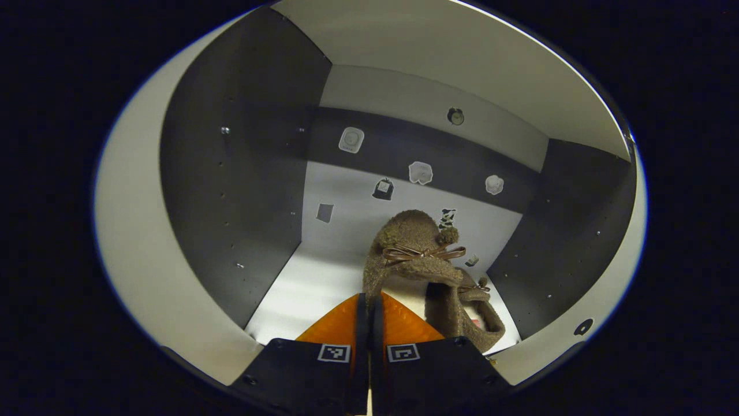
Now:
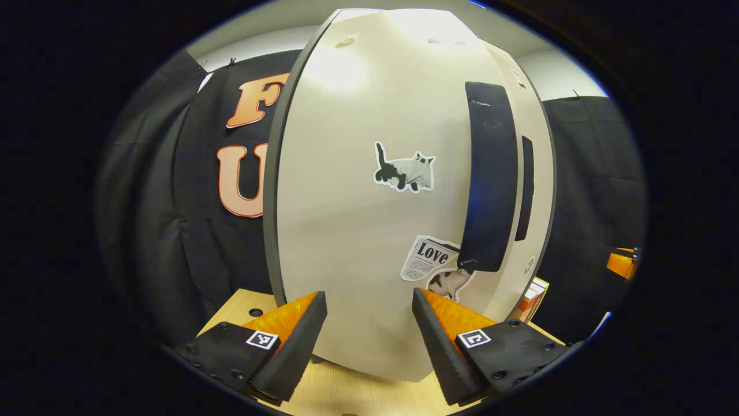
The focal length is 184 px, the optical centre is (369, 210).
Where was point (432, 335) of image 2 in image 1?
on the gripper
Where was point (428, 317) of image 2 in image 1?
on the gripper
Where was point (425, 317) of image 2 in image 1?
on the gripper
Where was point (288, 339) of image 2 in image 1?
on the gripper
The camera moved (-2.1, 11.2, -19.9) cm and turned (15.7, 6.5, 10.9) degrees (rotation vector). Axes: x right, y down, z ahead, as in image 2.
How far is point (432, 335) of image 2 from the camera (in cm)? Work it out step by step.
Match in image 1: it moves with the camera, so can't triangulate
Depth ≈ 8.0 cm
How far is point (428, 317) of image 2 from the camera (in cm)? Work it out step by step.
Match in image 1: it moves with the camera, so can't triangulate
Depth ≈ 9.6 cm
